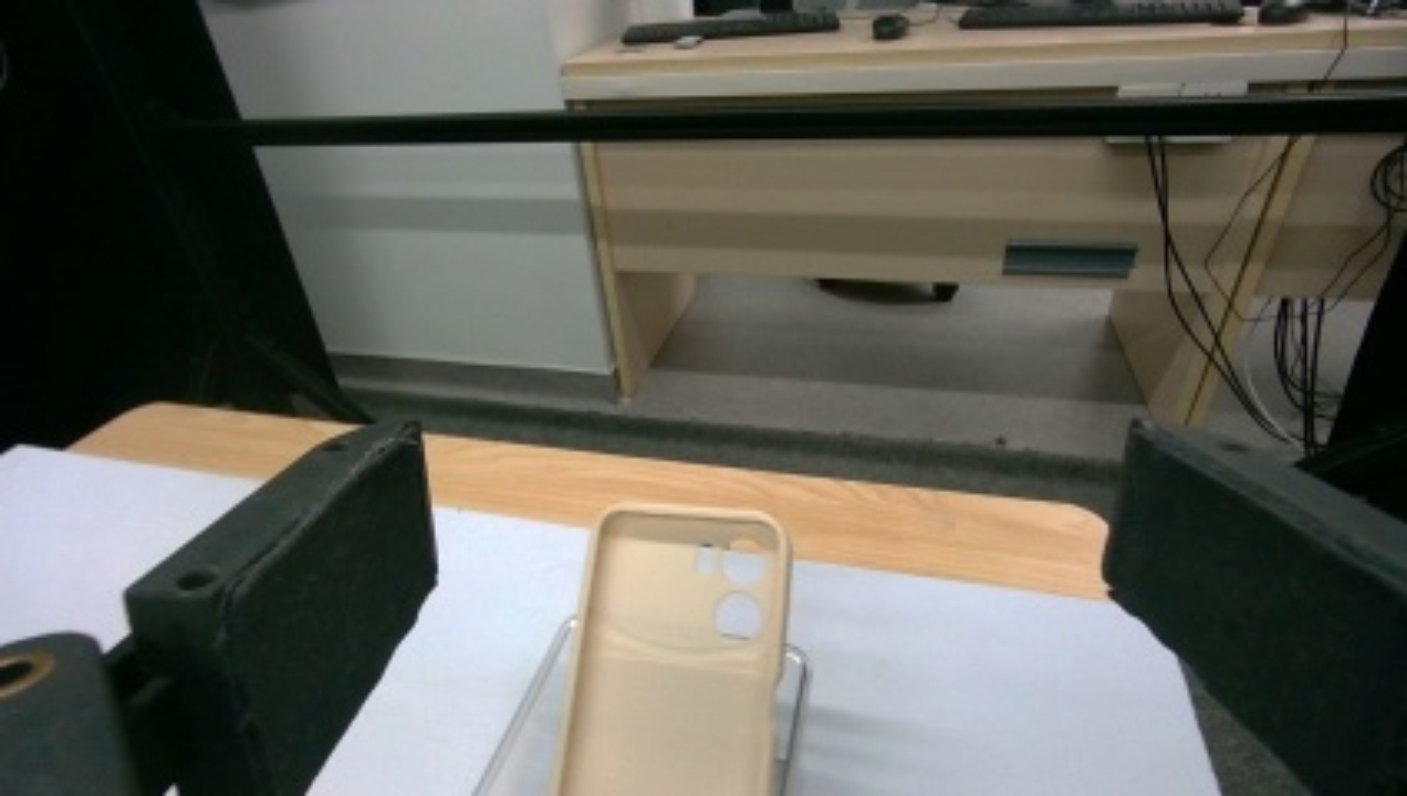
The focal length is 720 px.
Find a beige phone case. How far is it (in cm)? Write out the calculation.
Pixel: (681, 635)
Edge pixels: (576, 645), (781, 664)
Size in pixels = sqrt((781 - 576)**2 + (664 - 645)**2) = 206 px
Real size ~ 8.0 cm
Depth = focal length * real size / size in pixels = 720 * 8.0 / 206 = 28.0 cm
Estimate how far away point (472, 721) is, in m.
0.34
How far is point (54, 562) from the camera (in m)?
0.45
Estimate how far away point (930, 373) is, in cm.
174.2
